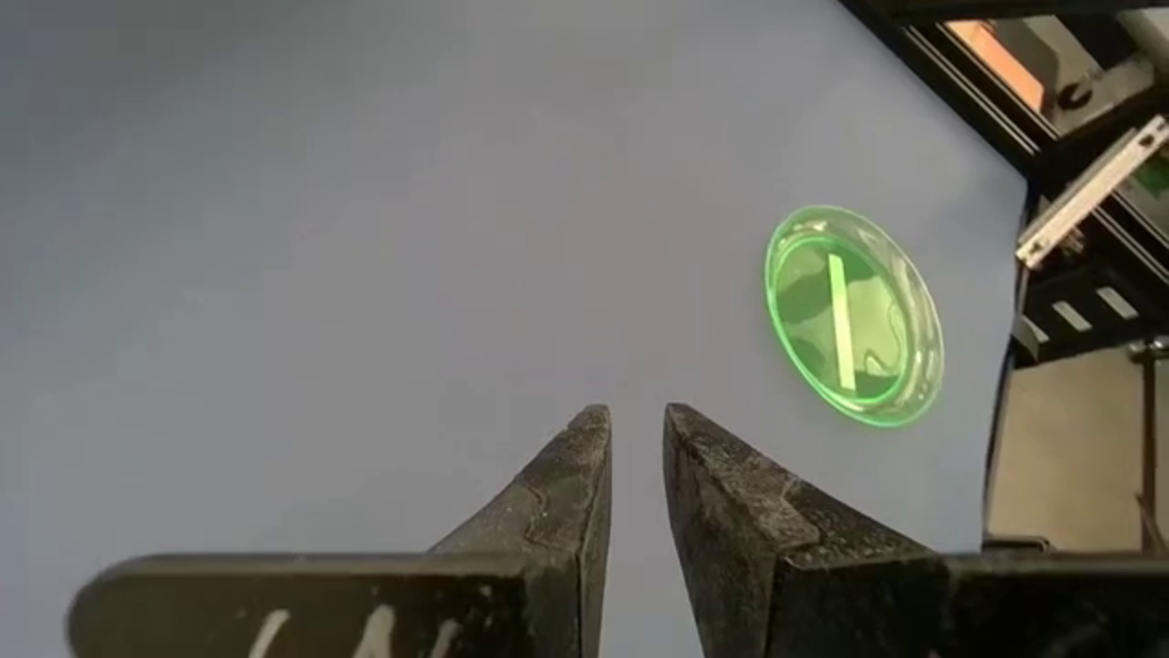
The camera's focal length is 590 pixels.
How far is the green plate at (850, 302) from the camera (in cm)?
39.2
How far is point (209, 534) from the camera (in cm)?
21.9
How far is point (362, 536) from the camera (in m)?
0.238
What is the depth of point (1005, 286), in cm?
49.5
